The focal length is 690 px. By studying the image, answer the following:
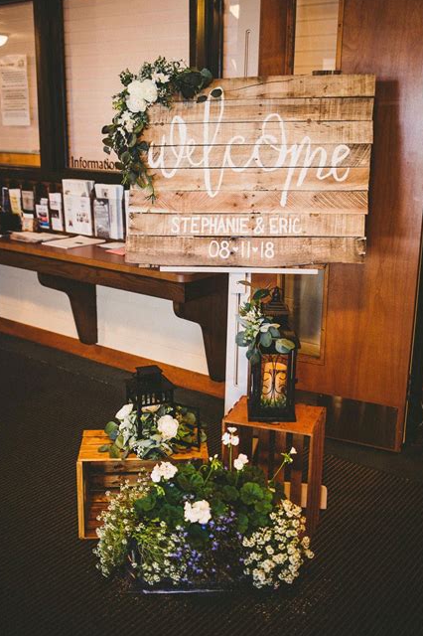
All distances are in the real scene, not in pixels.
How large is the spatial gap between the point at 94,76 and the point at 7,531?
2679mm

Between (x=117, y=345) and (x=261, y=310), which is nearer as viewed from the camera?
(x=261, y=310)

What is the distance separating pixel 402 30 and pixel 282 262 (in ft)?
3.92

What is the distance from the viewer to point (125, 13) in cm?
385

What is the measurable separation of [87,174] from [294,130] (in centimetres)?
211

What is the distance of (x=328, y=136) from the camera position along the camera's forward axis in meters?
2.30

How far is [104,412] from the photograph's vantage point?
364 centimetres

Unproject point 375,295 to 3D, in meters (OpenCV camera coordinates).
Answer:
(0.73, -0.10, 3.08)

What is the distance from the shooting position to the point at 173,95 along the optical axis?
2.31 metres

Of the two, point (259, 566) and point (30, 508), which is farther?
point (30, 508)

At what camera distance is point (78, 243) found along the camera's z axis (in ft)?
12.8

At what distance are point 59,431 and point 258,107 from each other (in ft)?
6.25

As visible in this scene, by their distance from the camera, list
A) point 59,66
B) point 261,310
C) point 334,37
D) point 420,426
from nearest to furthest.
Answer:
point 261,310 < point 334,37 < point 420,426 < point 59,66

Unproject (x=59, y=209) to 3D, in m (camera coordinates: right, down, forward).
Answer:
(-0.93, -0.66, 4.22)

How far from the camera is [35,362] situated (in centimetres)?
441

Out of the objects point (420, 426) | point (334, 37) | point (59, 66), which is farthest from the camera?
point (59, 66)

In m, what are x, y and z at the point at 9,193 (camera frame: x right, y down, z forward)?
(-1.30, -0.80, 4.46)

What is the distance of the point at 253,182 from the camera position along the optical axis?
234 centimetres

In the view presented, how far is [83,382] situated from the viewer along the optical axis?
408 centimetres

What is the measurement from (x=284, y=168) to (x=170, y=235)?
1.46ft

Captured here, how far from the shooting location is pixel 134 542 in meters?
2.20

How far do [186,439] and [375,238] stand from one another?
4.06 feet

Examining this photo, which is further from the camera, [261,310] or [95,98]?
[95,98]
